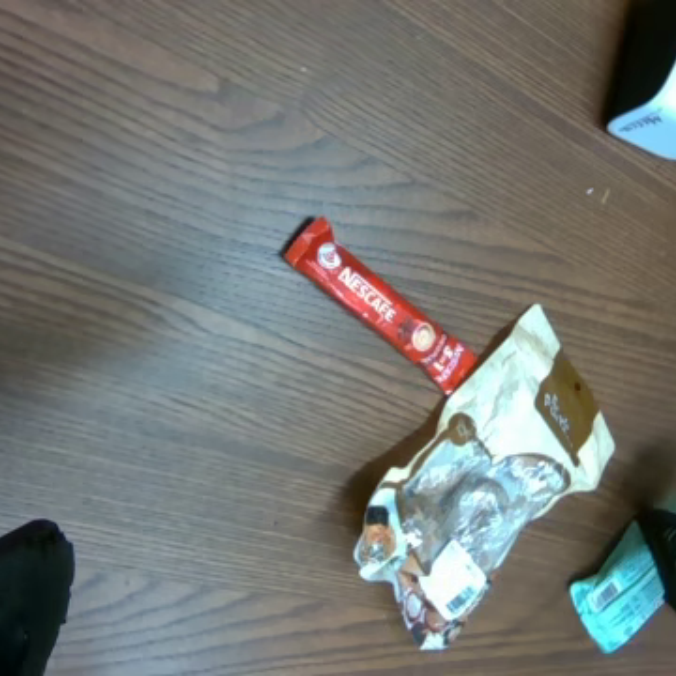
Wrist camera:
the white label @ (455, 581) physical width	3.9 centimeters.
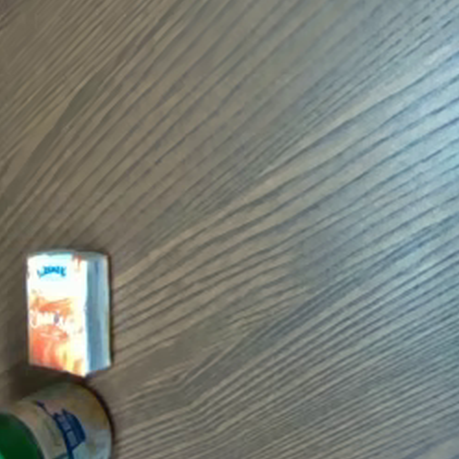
the orange packet @ (65, 272) physical width	5.5 centimeters.
